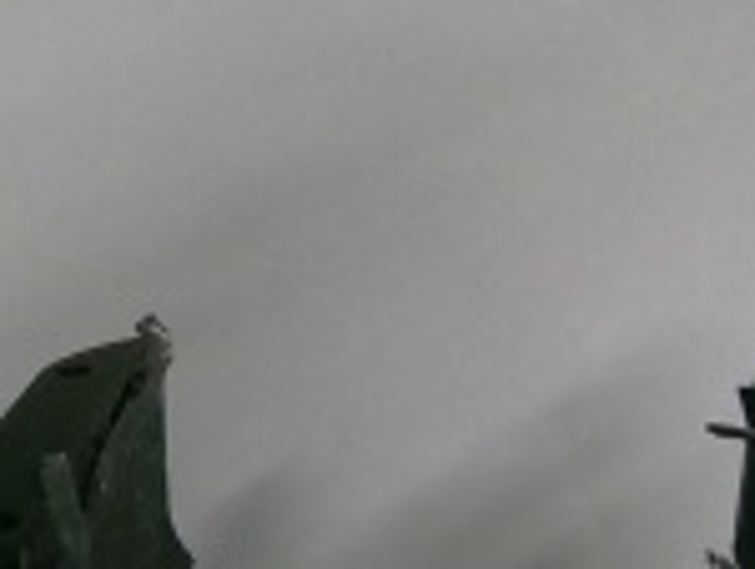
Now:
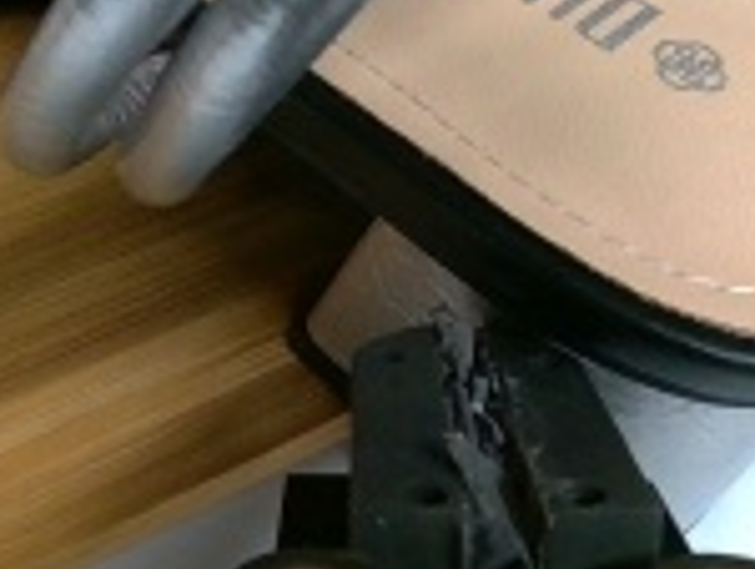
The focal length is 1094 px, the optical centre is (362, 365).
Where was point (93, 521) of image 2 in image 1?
out of view
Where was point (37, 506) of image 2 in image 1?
out of view
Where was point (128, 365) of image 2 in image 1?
out of view
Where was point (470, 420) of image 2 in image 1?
on the gripper
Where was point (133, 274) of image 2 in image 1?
out of view
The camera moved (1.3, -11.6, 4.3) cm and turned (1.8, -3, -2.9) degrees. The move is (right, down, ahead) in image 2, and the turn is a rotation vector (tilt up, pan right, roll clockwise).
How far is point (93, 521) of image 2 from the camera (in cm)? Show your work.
Match in image 1: out of view, so can't triangulate
Depth ~ 12.5 cm
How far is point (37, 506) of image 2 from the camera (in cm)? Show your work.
Match in image 1: out of view, so can't triangulate
Depth ~ 12.4 cm
